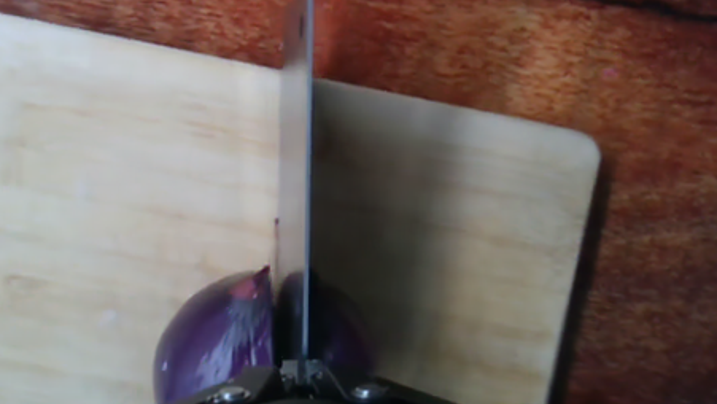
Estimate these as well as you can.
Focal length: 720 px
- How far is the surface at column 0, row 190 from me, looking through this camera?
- 32.7 centimeters.
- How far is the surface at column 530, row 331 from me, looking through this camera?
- 35.2 centimeters.
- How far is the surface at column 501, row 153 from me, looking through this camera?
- 34.6 centimeters.
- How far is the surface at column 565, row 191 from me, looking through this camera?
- 34.9 centimeters.
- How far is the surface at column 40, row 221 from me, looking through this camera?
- 33.0 centimeters.
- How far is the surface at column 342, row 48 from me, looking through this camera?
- 35.4 centimeters.
